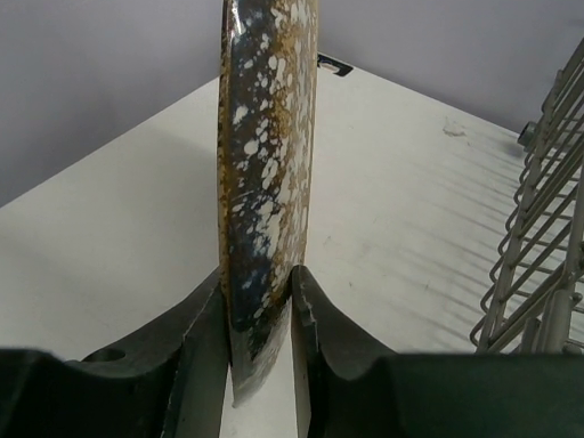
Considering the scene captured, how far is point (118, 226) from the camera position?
352 mm

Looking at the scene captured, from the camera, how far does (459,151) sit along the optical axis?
49.0 cm

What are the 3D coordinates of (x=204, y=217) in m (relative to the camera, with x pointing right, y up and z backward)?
(-0.073, 0.001, -0.373)

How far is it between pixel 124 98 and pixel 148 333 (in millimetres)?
436

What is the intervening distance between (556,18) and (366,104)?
20.5 cm

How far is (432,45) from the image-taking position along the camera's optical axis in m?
0.532

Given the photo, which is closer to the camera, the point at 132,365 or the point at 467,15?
the point at 132,365

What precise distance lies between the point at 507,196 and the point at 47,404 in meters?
0.473

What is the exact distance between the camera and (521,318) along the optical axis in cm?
19.4

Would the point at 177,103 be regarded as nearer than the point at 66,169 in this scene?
No

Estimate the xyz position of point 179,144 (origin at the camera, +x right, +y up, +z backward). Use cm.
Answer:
(-11.0, 7.3, -43.4)

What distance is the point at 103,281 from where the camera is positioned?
0.315 m

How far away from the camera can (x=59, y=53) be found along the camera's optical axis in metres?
0.377

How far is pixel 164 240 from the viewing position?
349 mm

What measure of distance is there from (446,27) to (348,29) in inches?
4.82

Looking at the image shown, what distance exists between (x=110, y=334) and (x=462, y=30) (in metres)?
0.476

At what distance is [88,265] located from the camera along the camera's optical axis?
0.323m

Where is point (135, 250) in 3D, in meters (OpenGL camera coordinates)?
(-0.120, -0.024, -0.338)

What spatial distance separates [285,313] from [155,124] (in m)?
0.355

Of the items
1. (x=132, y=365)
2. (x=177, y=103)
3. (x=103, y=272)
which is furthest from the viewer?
(x=177, y=103)

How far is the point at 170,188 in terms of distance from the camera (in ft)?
1.280

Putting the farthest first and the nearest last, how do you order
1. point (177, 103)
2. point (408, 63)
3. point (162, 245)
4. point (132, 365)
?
point (408, 63), point (177, 103), point (162, 245), point (132, 365)

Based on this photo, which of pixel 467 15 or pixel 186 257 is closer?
pixel 186 257
